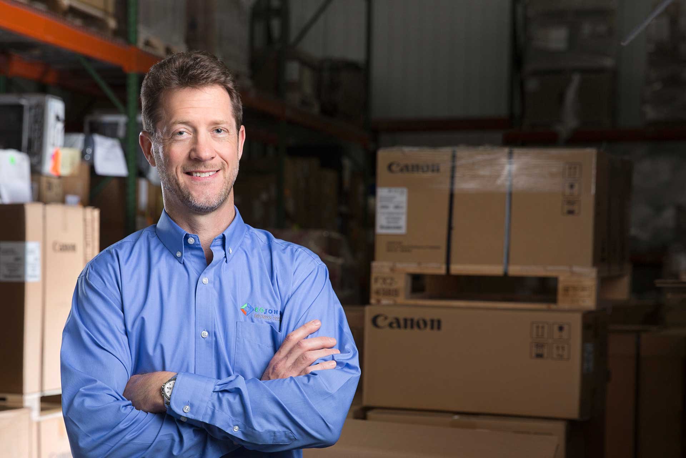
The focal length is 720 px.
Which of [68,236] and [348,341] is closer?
[348,341]

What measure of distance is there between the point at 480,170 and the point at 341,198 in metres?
5.67

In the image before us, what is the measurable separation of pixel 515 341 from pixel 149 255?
74.2 inches

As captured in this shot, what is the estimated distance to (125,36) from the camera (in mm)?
4961

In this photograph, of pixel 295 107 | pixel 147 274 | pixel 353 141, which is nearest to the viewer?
pixel 147 274

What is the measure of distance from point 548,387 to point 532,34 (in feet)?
19.7

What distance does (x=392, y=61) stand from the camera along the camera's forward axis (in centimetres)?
1061

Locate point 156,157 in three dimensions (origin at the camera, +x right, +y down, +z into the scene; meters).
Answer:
(-0.48, -0.18, 1.83)

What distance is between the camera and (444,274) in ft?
13.5

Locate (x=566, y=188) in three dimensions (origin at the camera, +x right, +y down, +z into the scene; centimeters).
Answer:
(99, -18, 318)

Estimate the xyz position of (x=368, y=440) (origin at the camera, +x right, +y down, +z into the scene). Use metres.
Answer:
(0.09, 0.77, 2.60)

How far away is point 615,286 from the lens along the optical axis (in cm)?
394

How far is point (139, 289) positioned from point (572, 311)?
2035 millimetres

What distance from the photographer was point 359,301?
22.7ft

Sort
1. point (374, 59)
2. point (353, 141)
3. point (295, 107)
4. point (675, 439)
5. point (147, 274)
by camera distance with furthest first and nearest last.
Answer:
point (374, 59) → point (353, 141) → point (295, 107) → point (675, 439) → point (147, 274)

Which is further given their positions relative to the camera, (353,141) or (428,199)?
(353,141)

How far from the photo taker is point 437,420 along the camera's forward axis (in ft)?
10.5

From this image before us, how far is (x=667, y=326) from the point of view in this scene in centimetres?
461

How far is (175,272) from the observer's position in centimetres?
179

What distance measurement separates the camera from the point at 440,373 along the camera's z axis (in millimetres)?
3248

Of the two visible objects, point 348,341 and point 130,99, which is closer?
point 348,341

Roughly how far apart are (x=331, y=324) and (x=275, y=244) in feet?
0.86

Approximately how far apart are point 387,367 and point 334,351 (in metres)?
1.61
